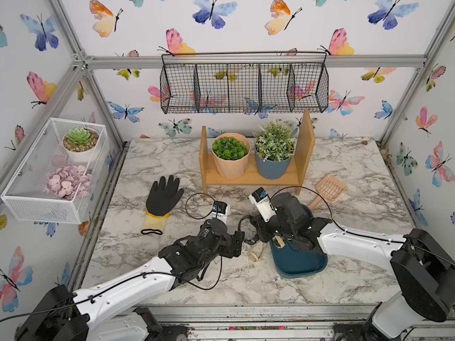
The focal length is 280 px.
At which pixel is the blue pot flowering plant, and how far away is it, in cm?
(274, 143), 90.2 cm
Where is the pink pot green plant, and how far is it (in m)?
(231, 152), 0.930 m
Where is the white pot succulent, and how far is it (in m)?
(79, 144), 0.725 m
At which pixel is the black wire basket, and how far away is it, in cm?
(300, 82), 99.6 cm
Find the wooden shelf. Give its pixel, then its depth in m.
(307, 131), 0.862 m
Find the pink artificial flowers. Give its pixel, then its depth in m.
(70, 181), 0.639 m
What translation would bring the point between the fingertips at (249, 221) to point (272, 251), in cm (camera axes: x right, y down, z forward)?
6.9, 9.1, -2.3
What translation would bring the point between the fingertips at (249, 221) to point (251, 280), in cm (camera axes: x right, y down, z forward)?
0.5, 18.2, -1.2
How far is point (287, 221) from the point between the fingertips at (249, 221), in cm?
20.0
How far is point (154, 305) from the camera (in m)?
0.821
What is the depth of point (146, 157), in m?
1.185
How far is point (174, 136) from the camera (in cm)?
126.4
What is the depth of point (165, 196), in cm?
103.5
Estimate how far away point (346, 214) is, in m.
1.006
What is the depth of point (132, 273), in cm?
52.0
